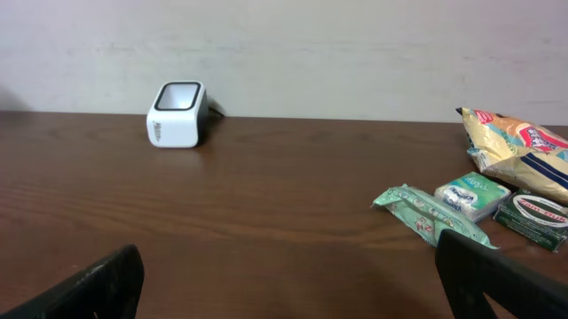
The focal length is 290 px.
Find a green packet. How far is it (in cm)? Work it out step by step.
Position in the image: (424, 213)
Edge pixels: (426, 240), (446, 206)
Span in the image = sqrt((446 - 426)^2 + (240 - 206)^2) = 39 px
True span: about 4.3 cm
Distance from the camera = focal length * true span / span in the image = 290 * 4.3 / 39 = 32.0 cm
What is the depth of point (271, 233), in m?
0.33
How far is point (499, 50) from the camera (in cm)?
49.7
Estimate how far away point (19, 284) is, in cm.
27.8
